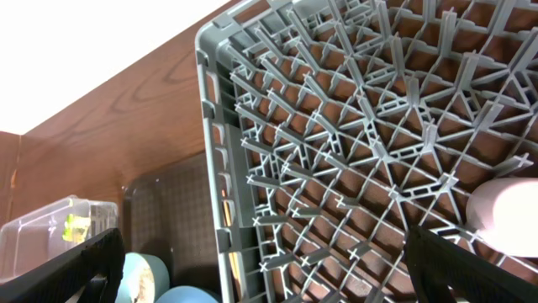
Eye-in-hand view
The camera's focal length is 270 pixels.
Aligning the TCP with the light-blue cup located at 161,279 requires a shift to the left.
